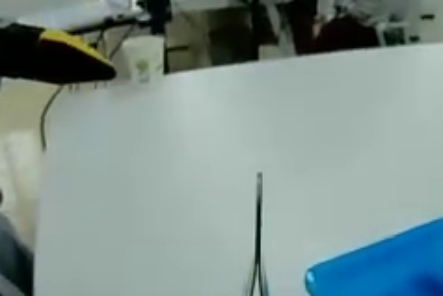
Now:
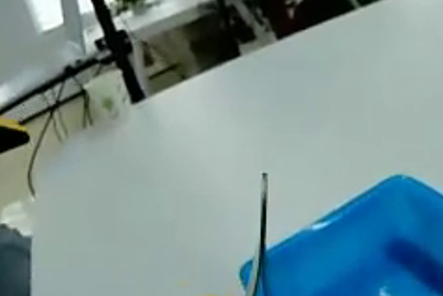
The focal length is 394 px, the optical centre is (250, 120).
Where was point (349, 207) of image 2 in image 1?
[406, 235]
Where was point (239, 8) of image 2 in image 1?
[269, 10]
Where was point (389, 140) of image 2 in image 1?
[423, 181]
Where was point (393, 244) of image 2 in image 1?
[429, 279]
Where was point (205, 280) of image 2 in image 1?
[237, 272]
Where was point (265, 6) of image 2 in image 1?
[292, 15]
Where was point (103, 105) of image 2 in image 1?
[136, 66]
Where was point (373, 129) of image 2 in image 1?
[408, 167]
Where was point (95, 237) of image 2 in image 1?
[116, 200]
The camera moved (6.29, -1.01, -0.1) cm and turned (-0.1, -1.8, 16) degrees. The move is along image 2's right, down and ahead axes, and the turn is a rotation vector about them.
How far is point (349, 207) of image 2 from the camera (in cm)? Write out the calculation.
In image 1: (406, 235)
Lens distortion: too large to triangulate
Estimated depth ≈ 22.5 cm
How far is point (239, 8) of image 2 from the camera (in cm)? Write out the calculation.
In image 1: (269, 10)
Lens distortion: small
Corrected for the turn = (269, 10) rotated by (0.1, 1.8, -16) degrees = (250, 6)
Disparity in x = 250 - 239 = 11 px
Pixels from centre = 250 - 250 = 0 px
Depth = (focal length · move right - pixels from centre · move ahead) / disparity = (394 · 6.29 - 0 · (-0.1)) / 11 = (2478.26 - 0) / 11 = 2478.26 / 11 = 225.3 cm
